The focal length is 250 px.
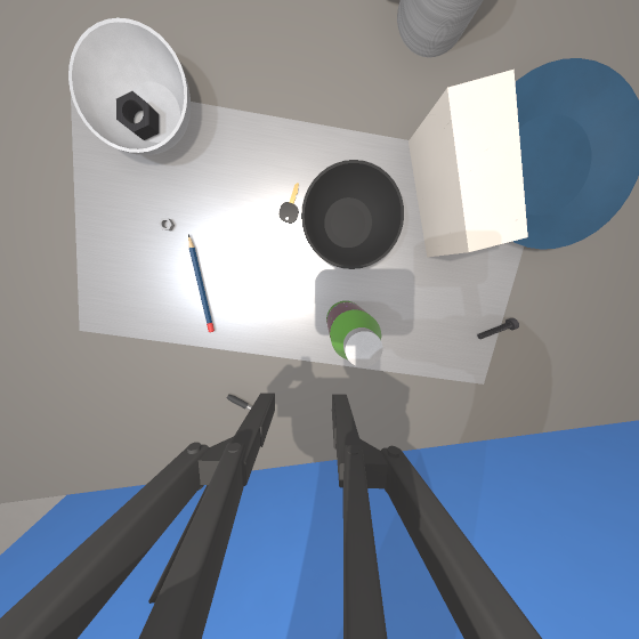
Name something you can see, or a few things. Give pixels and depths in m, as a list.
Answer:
- bolt (501, 328): 0.315 m
- bowl (353, 213): 0.292 m
- bottle (357, 340): 0.196 m
- key (290, 208): 0.291 m
- nut (163, 221): 0.290 m
- plug (239, 402): 0.333 m

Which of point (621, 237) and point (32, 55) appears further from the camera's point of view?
point (621, 237)

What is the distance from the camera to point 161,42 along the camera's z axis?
22.8 centimetres

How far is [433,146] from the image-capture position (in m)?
0.238

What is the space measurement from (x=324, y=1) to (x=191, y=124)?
0.612ft

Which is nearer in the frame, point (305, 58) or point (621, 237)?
point (305, 58)

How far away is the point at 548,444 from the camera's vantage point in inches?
22.58

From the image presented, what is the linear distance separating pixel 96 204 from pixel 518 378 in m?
0.577

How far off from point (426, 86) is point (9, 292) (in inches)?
21.61

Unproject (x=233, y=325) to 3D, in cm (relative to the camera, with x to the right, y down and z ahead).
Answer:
(-11.1, 0.8, 31.9)

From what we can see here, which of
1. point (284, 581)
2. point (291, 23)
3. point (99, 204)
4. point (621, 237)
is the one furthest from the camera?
point (284, 581)

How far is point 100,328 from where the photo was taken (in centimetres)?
31.7

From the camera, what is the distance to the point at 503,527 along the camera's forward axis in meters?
0.417

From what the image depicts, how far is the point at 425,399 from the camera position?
1.137 ft

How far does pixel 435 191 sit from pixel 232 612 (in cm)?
61.1

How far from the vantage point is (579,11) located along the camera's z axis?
26.3cm

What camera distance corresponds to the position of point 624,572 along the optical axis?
0.343 m

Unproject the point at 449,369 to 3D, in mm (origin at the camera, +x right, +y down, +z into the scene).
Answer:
(175, 67, 337)
